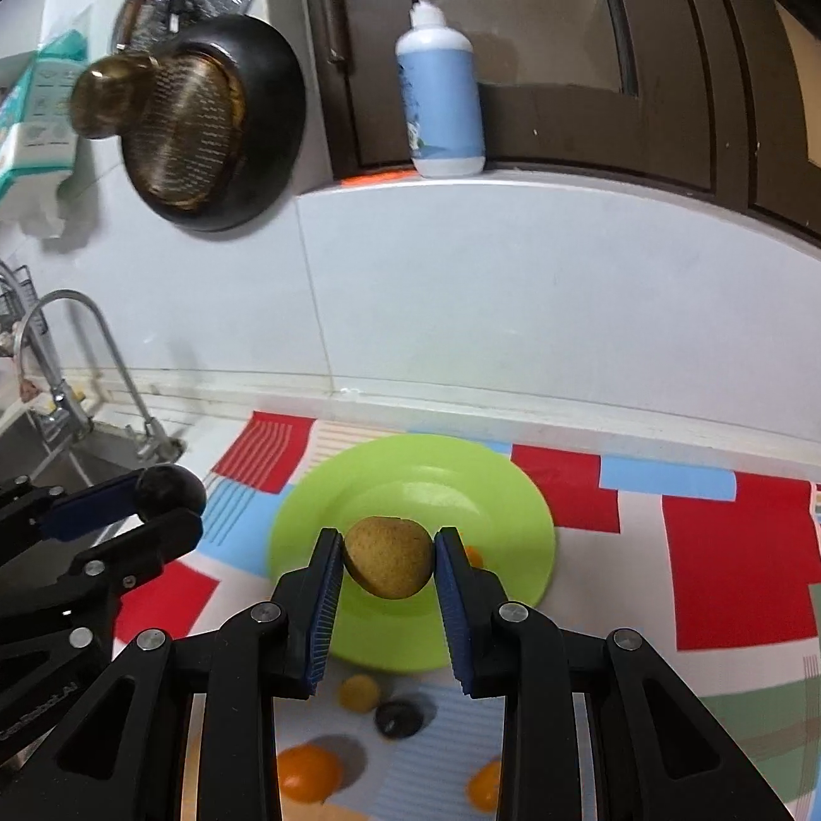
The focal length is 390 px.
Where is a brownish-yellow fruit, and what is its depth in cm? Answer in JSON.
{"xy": [389, 556], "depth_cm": 10.9}
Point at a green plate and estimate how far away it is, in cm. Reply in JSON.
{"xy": [515, 505], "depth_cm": 29.3}
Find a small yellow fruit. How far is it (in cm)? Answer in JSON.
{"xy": [359, 693], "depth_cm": 18.9}
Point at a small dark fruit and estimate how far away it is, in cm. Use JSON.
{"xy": [398, 717], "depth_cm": 17.5}
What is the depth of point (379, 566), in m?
0.11
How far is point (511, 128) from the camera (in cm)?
24.1
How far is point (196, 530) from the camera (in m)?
0.13
